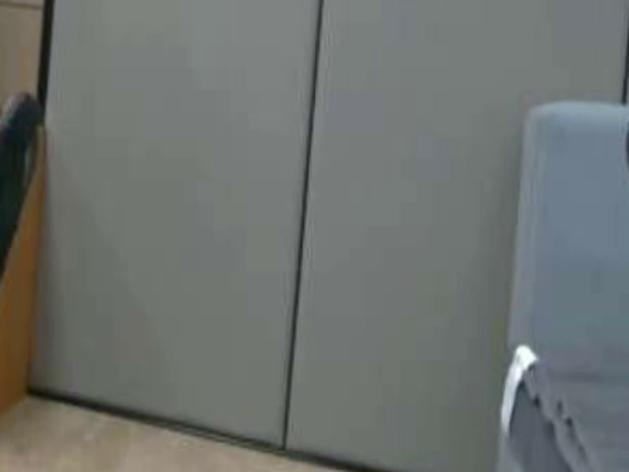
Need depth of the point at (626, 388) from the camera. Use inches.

33.3

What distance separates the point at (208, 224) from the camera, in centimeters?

134.5

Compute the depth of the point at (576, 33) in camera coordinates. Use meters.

1.244

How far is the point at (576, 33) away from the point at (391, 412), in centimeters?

62.3

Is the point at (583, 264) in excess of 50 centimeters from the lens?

Yes

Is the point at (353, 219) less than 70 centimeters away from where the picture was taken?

No

